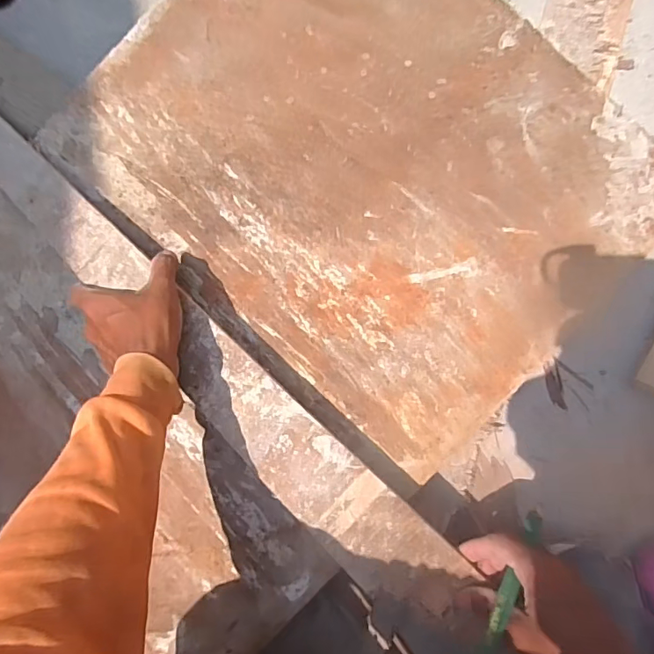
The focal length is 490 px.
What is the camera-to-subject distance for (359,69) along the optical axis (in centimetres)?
50.8

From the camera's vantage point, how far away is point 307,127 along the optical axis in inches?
20.03

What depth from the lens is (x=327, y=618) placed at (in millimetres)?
515

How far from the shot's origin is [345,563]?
40.7 centimetres

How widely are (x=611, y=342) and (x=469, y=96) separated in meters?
0.278

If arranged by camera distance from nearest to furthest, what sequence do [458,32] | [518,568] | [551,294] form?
1. [518,568]
2. [551,294]
3. [458,32]

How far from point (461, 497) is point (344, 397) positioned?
0.158 m

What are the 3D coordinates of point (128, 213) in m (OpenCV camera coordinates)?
(-0.204, -0.116, 0.522)

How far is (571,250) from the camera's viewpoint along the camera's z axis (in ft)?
1.487

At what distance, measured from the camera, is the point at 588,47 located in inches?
20.41

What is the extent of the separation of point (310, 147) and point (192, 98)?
0.137 m

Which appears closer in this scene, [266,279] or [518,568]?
[518,568]

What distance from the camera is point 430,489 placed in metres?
0.485

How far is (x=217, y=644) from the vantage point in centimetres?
45.0

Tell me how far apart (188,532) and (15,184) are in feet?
1.277

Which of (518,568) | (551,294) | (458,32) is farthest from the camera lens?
(458,32)

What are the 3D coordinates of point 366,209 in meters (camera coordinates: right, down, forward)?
(0.040, -0.113, 0.487)

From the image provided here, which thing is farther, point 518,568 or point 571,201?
point 571,201

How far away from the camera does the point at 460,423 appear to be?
0.448 meters

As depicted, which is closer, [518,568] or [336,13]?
[518,568]

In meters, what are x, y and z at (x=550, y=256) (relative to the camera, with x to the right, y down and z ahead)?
(0.208, -0.065, 0.456)

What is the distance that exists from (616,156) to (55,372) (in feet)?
1.925

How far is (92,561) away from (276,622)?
232mm
